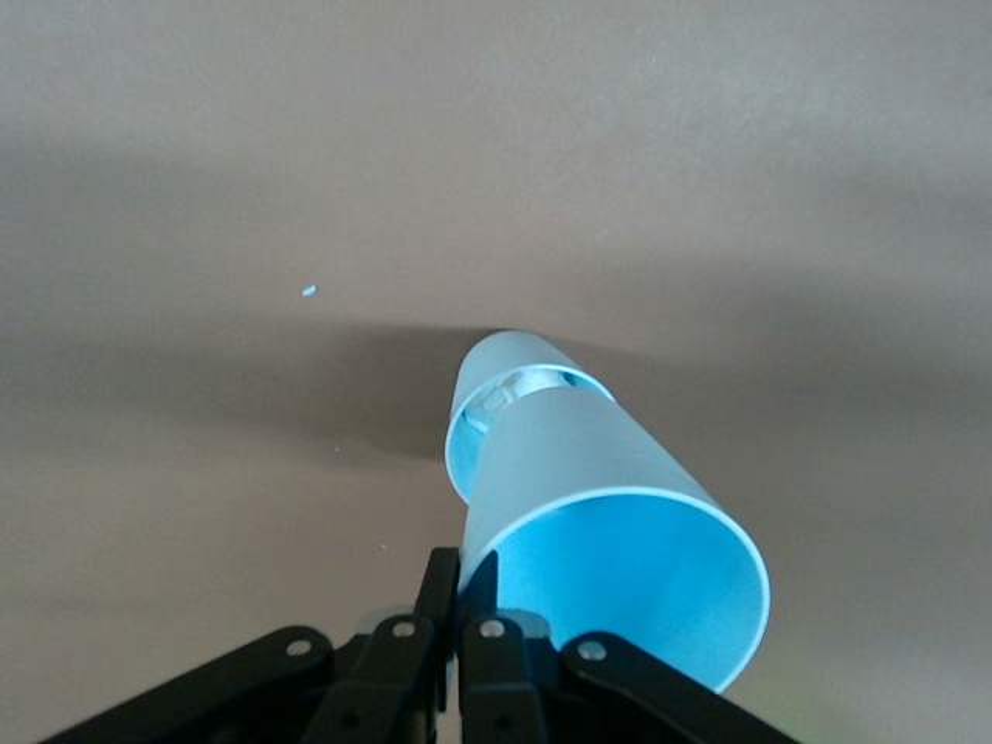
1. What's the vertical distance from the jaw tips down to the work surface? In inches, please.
6.7 inches.
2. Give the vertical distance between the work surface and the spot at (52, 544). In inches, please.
0.0 inches.
